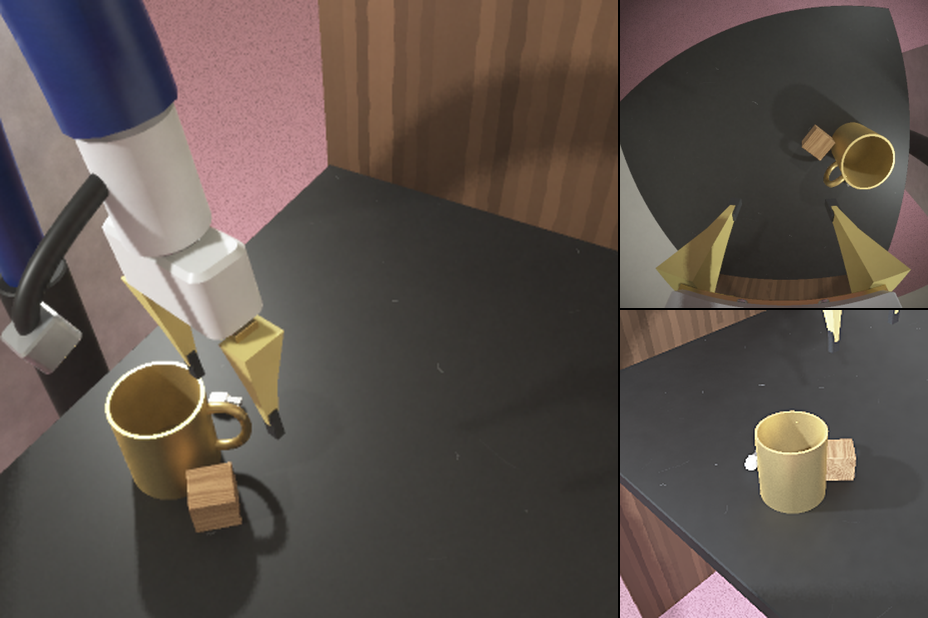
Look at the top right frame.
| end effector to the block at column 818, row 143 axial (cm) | 13 |
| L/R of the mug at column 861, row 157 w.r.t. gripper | right |
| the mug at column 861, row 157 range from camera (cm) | 30 |
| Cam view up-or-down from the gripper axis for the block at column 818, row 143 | up |
